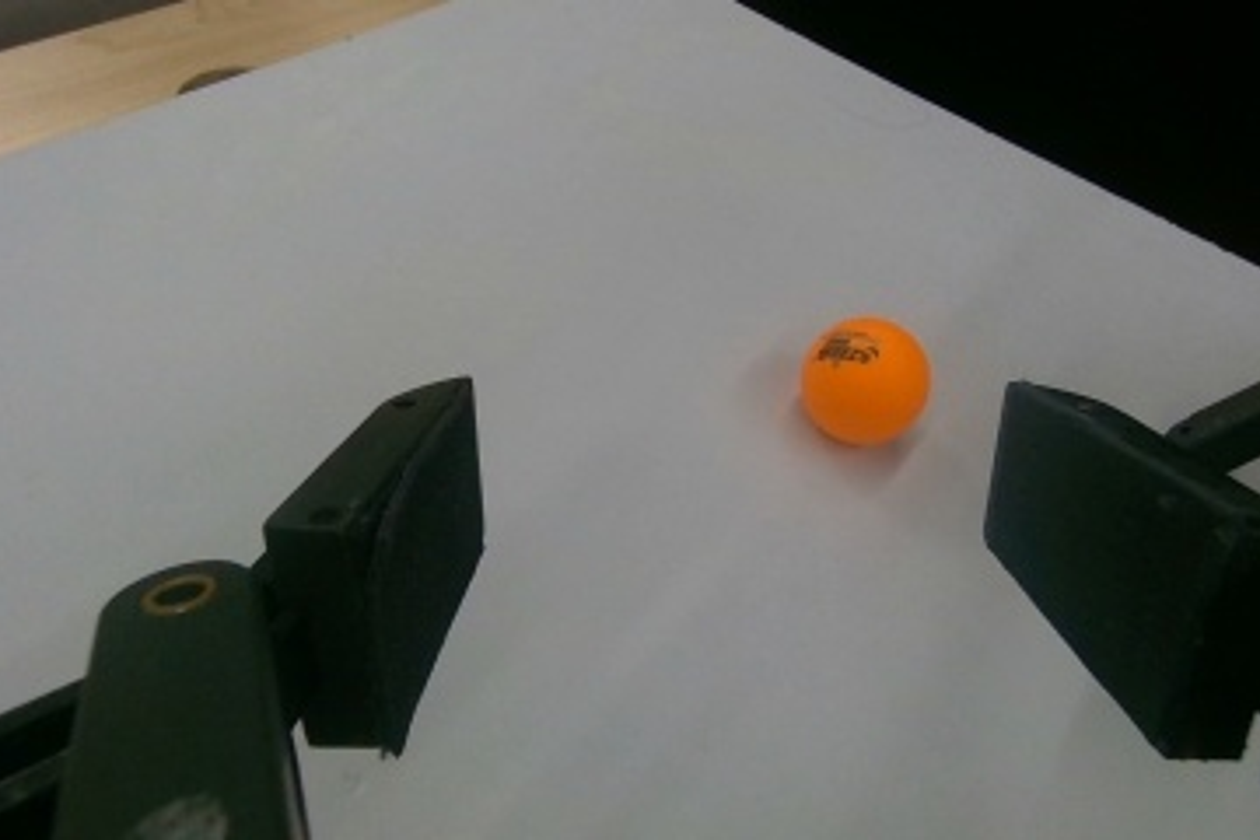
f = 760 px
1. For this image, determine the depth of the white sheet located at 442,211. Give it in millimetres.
287 millimetres from the camera.
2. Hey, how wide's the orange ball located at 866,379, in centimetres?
Maybe 3.9 centimetres.
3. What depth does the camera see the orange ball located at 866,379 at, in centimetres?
Close to 22.5 centimetres.
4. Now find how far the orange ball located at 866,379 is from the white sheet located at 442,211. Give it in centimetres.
Straight line: 16.9 centimetres.
